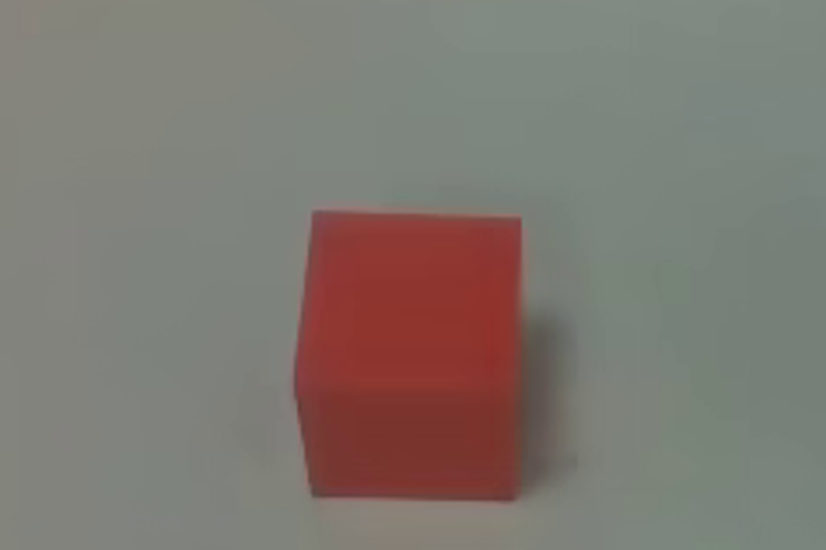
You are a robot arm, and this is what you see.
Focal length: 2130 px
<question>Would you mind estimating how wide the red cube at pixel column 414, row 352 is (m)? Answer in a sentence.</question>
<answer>Edge to edge, the red cube at pixel column 414, row 352 spans 0.041 meters.</answer>
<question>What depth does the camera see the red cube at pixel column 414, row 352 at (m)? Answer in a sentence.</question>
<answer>Seen from the camera, the red cube at pixel column 414, row 352 lies at a depth of 0.387 meters.</answer>
